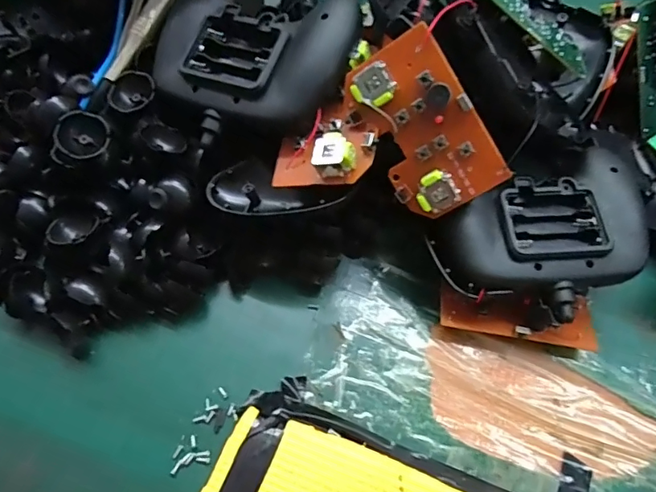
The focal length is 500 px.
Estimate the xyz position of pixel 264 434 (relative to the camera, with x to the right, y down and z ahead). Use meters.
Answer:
(-0.032, 0.097, 0.257)

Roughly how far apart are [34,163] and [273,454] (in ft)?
0.724

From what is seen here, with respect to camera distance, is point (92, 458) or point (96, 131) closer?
point (92, 458)

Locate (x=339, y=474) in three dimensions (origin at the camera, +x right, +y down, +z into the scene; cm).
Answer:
(0.6, 11.4, 25.1)

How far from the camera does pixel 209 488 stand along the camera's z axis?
24.5 cm

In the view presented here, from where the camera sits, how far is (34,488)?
25.4cm

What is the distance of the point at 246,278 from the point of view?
1.018 ft

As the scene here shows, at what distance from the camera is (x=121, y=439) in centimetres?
27.0

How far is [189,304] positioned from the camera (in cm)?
30.1

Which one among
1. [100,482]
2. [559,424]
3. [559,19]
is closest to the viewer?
[100,482]

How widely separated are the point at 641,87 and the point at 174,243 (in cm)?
33.8

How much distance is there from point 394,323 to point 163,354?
138 millimetres

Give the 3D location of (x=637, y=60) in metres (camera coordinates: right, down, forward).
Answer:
(0.216, -0.129, 0.350)

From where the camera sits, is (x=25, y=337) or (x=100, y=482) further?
(x=25, y=337)

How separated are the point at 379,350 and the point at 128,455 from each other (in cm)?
14.8

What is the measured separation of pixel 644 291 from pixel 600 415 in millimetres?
90

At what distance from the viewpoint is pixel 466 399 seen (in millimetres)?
289

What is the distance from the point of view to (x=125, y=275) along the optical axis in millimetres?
283

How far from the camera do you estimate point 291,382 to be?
28.4 cm

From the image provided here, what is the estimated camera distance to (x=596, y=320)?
31.5cm

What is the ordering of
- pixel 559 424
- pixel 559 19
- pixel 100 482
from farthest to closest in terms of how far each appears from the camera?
pixel 559 19, pixel 559 424, pixel 100 482

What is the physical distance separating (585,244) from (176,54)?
260 millimetres

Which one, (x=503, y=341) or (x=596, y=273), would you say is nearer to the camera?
(x=596, y=273)
